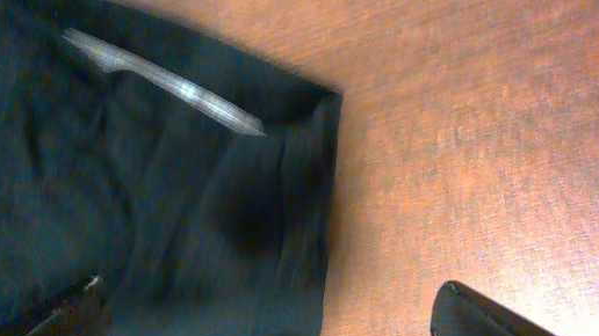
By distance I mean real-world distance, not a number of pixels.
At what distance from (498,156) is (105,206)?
0.174 m

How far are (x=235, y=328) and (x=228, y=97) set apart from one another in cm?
10.1

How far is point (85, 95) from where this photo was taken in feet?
0.604

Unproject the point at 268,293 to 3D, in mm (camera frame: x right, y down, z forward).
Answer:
(-13, 53, 158)

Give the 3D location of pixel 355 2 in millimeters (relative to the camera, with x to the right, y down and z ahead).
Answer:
(24, -72, 164)

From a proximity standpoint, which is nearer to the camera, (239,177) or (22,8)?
(239,177)

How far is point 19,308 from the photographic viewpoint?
181 mm

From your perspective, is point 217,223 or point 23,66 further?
point 23,66

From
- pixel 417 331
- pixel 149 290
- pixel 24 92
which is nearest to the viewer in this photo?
pixel 417 331

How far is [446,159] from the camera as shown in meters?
0.152

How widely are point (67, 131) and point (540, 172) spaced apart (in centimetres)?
21.2

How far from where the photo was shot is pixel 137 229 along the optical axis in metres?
0.172

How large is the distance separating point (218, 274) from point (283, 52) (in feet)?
0.335

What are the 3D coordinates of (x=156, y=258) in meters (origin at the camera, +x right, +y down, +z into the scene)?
(-0.066, 0.042, 0.169)

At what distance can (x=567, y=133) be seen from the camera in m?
0.145

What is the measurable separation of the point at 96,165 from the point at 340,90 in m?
0.123

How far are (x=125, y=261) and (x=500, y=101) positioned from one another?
0.574ft

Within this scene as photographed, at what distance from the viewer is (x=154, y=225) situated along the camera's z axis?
0.559 ft

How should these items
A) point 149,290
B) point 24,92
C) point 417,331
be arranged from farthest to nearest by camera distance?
point 24,92 > point 149,290 > point 417,331

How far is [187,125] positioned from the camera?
0.566ft

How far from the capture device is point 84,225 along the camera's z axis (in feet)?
0.584

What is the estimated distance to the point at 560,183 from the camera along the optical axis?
0.144 meters

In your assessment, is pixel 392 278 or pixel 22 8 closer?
pixel 392 278
